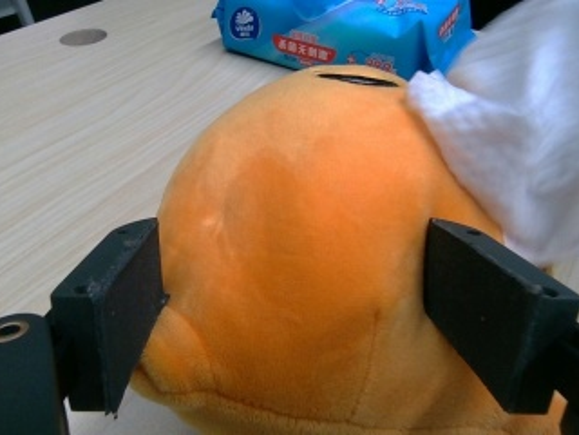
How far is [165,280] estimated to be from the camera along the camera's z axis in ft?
0.298

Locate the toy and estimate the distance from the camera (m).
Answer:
(299, 252), 0.084 m

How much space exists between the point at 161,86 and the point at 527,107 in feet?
0.943

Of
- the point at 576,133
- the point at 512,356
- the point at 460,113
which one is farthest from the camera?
the point at 576,133

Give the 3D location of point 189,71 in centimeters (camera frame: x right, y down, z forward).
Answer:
(-9.2, -13.3, 35.3)

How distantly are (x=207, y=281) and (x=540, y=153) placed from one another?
0.093 metres

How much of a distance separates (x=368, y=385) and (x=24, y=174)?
10.08 inches

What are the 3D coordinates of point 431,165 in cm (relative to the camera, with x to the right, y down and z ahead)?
(3.4, -1.2, 9.7)

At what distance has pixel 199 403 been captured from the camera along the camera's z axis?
82mm

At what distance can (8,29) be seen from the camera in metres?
1.652

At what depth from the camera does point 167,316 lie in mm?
86

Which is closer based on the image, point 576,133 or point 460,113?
point 460,113

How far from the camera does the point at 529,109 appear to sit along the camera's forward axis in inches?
4.89

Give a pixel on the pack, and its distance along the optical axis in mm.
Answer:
(344, 31), 310 mm

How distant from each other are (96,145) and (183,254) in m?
0.219

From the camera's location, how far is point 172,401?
0.271ft

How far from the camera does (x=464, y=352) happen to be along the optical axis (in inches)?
3.26

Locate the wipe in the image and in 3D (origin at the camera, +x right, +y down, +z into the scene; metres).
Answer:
[541, 116], at (0.076, -0.031, 0.126)

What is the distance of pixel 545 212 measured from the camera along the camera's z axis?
0.354 ft

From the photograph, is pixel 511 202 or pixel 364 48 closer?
pixel 511 202
